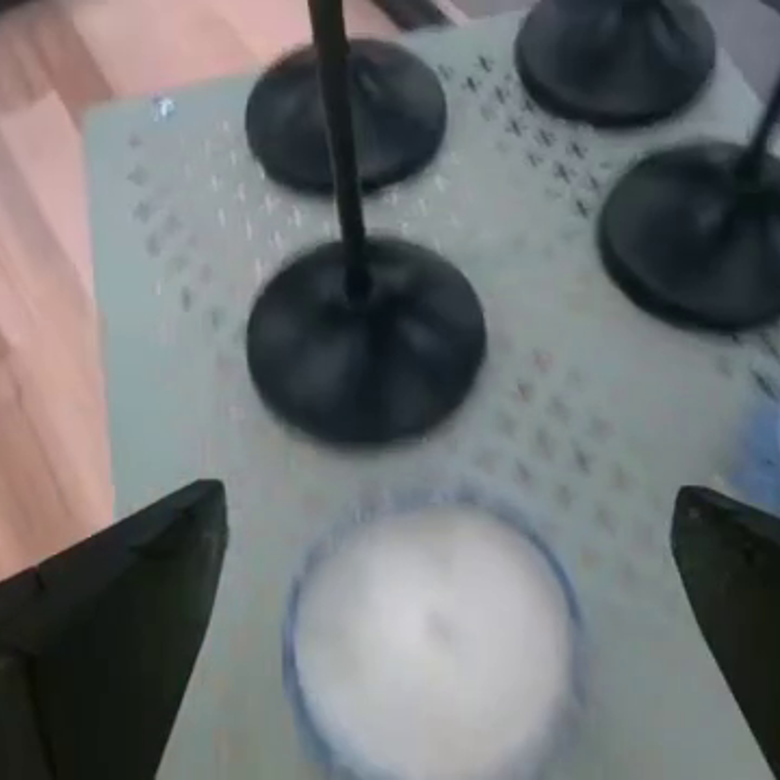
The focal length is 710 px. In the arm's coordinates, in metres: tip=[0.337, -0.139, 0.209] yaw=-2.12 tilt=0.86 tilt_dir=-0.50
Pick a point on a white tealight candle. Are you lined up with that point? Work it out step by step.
White tealight candle: at (434, 635)
Where the gripper would land if lowered vertically: (447, 572)
Error right in the image ≈ -0.003 m
Error up in the image ≈ -0.012 m
Image right, in the arm's axes = (cos(yaw), sin(yaw)) = (cos(-2.12), sin(-2.12)) = (-0.522, -0.853)
Image up, in the arm's axes = (-sin(yaw), cos(yaw)) = (0.853, -0.522)
Move = error right × image right + error up × image up = -0.003 × (-0.522, -0.853) + (-0.012) × (0.853, -0.522) = (-0.009, 0.009) m
New position = tip + move = (0.337, -0.139) + (-0.009, 0.009) = (0.328, -0.130) m
Length of the move = √((-0.009)² + 0.009²) = 0.013 m
Lined up (within 0.02 m)? 0.013 < 0.02, so yes
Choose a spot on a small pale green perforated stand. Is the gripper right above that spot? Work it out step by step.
Small pale green perforated stand: at (159, 261)
Where the gripper would land if lowered vertically: (447, 572)
Error right in the image ≈ -0.085 m
Error up in the image ≈ 0.107 m
Image right, in the arm's axes = (cos(yaw), sin(yaw)) = (cos(-2.12), sin(-2.12)) = (-0.522, -0.853)
Image up, in the arm's axes = (-sin(yaw), cos(yaw)) = (0.853, -0.522)
Move = error right × image right + error up × image up = -0.085 × (-0.522, -0.853) + 0.107 × (0.853, -0.522) = (0.136, 0.017) m
New position = tip + move = (0.337, -0.139) + (0.136, 0.017) = (0.473, -0.122) m
Length of the move = √(0.136² + 0.017²) = 0.137 m
Lined up (within 0.02 m)? 0.137 ≥ 0.02, so no
